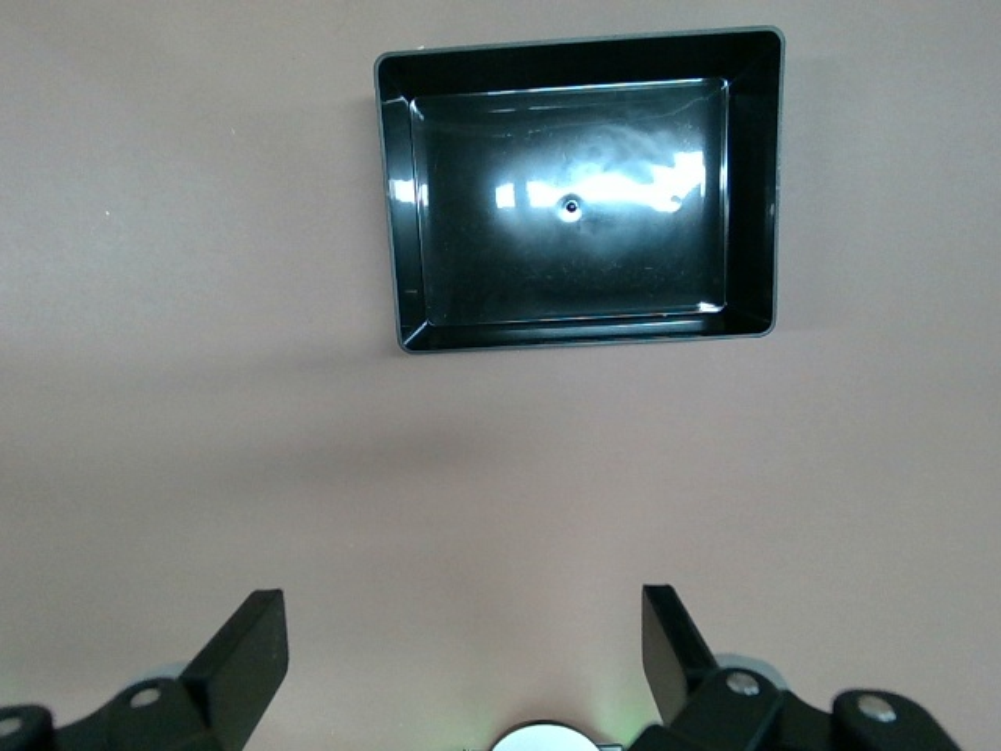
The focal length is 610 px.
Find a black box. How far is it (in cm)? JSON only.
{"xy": [754, 190], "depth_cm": 53.8}
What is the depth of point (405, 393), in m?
0.64
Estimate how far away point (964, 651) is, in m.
0.67
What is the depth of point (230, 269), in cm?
61.6
